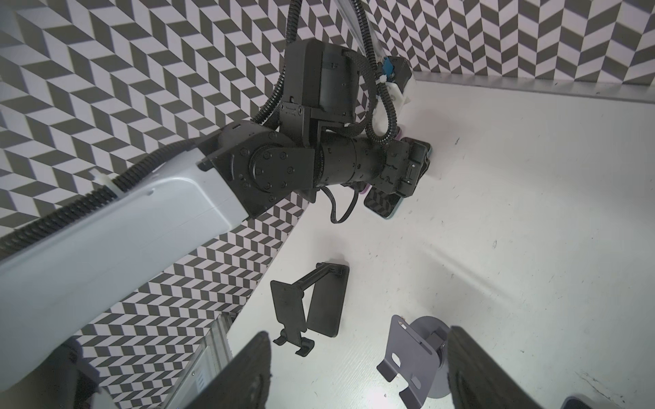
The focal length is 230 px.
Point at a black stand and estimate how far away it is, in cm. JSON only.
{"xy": [328, 276], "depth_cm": 42.1}
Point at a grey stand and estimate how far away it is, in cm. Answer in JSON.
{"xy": [417, 339], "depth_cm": 21.8}
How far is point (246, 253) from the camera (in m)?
0.571
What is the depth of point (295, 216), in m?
0.616
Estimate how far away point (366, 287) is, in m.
0.380
